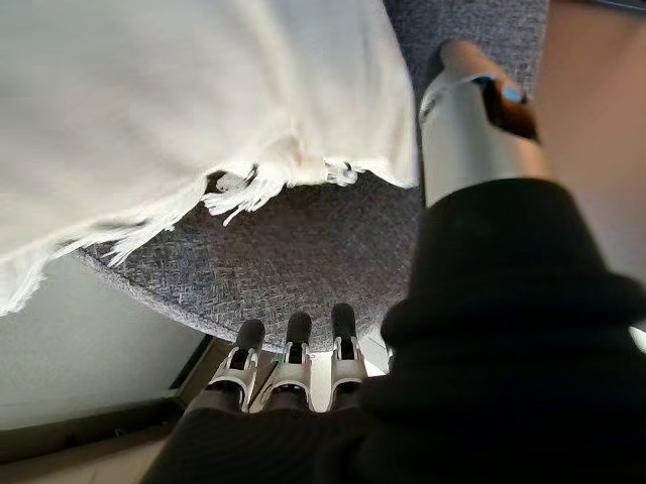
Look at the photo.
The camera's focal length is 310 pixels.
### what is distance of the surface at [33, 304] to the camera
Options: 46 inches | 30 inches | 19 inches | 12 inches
30 inches

